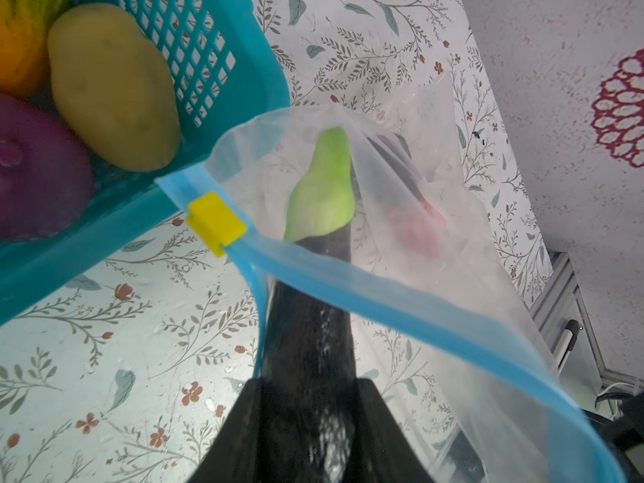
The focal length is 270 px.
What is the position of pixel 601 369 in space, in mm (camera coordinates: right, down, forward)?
(582, 250, 597)

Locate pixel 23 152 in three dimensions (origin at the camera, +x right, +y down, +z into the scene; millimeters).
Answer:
(-150, -42, 127)

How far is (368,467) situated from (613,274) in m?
0.67

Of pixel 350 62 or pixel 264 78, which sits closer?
pixel 264 78

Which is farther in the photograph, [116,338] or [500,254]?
[500,254]

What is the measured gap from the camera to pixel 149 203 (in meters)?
0.12

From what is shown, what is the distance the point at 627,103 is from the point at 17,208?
642mm

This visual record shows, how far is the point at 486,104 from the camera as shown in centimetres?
42.3

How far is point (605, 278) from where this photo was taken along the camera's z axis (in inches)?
20.25

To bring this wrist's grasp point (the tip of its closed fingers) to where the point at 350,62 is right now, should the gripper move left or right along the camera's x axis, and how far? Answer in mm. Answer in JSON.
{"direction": "right", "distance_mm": 36}

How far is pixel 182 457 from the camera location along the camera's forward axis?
0.706ft

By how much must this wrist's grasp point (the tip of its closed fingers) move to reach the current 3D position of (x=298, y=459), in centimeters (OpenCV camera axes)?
(0.0, 0.1, -2.7)

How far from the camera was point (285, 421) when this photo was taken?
0.235ft

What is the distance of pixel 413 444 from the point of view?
341mm

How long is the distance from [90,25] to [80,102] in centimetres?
4.1

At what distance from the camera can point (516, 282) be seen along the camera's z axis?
0.46 metres

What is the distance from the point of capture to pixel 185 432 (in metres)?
0.22

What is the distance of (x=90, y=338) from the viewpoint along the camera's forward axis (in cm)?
18.7

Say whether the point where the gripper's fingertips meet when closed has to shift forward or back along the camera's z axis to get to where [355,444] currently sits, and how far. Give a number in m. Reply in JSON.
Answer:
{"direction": "back", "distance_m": 0.022}

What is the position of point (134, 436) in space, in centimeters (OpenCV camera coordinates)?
(-14.3, 13.9, 19.9)

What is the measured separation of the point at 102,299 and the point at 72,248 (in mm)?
111

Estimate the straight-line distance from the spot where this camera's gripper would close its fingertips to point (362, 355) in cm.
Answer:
22.5

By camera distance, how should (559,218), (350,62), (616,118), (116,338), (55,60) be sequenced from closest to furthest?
(55,60), (116,338), (350,62), (616,118), (559,218)

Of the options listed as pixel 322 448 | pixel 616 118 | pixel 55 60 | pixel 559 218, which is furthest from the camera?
pixel 559 218

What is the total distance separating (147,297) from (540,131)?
600mm

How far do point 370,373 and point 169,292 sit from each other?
0.23 metres

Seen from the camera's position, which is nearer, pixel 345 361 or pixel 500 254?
pixel 345 361
